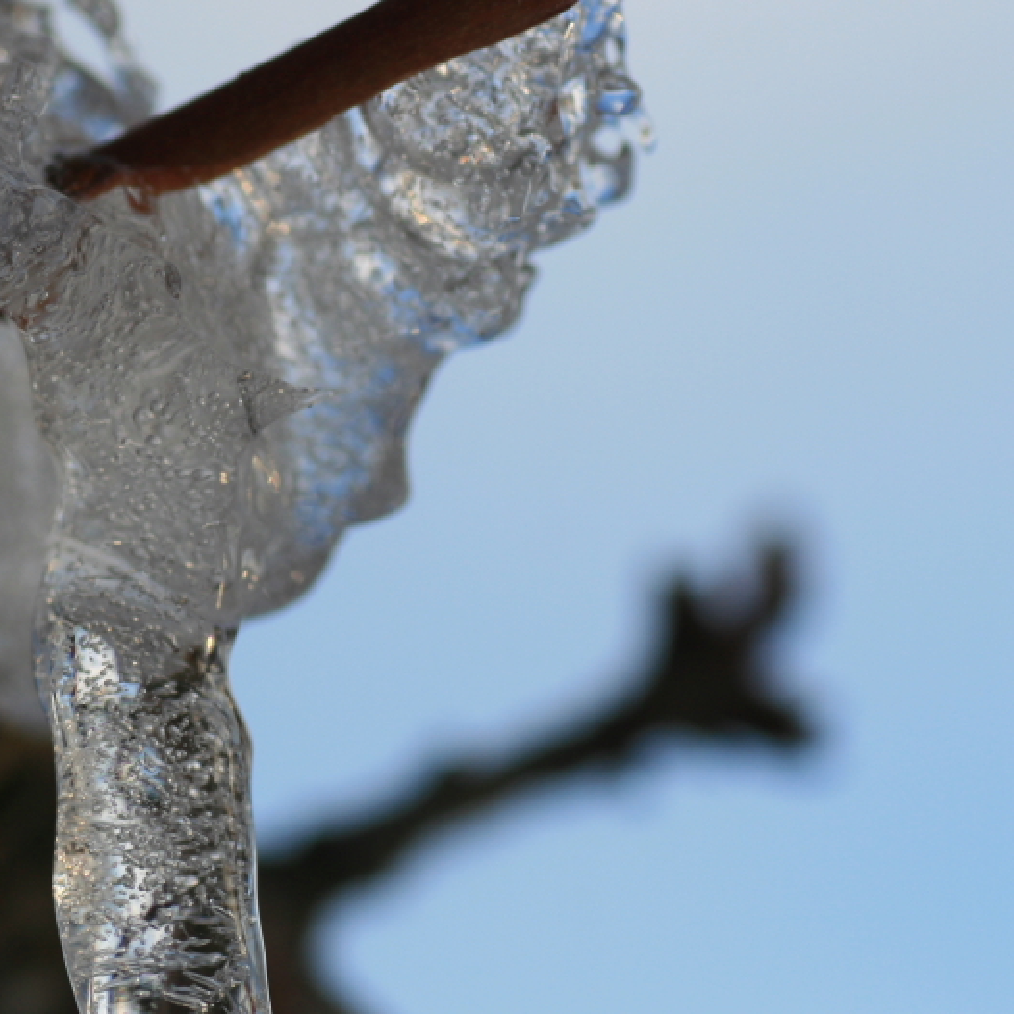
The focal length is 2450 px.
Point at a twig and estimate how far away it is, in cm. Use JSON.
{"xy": [599, 741], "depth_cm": 24.0}
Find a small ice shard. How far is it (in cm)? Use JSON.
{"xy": [183, 435], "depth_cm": 14.3}
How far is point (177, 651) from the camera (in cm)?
14.1
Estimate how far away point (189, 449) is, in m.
0.143
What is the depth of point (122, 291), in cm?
13.9
